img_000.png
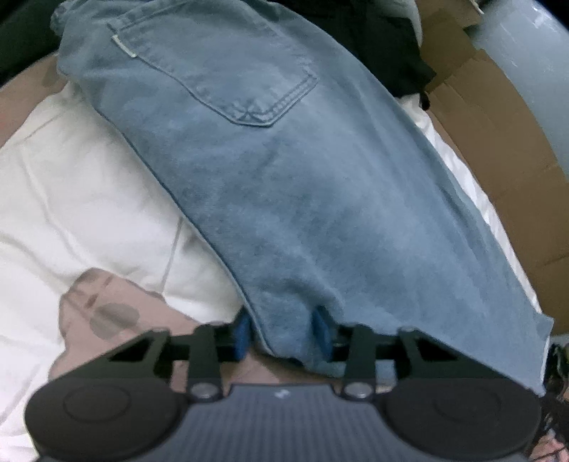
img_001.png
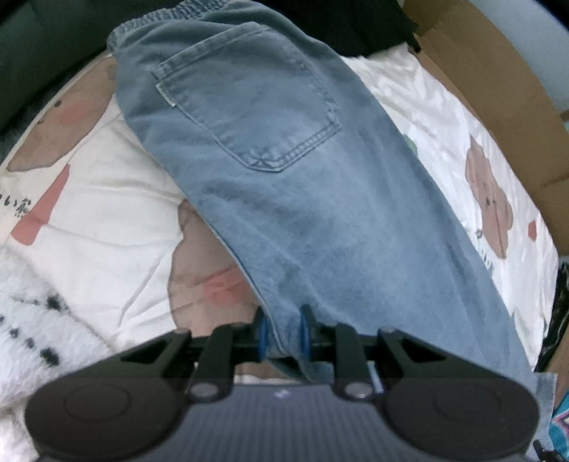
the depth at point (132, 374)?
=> 6.1 cm
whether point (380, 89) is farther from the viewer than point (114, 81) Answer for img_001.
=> Yep
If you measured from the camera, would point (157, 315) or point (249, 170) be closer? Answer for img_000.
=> Point (157, 315)
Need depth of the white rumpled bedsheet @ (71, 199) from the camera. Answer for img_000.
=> 14.5 cm
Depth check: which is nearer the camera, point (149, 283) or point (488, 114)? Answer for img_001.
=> Point (149, 283)
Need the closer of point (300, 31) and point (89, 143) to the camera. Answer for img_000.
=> Point (89, 143)
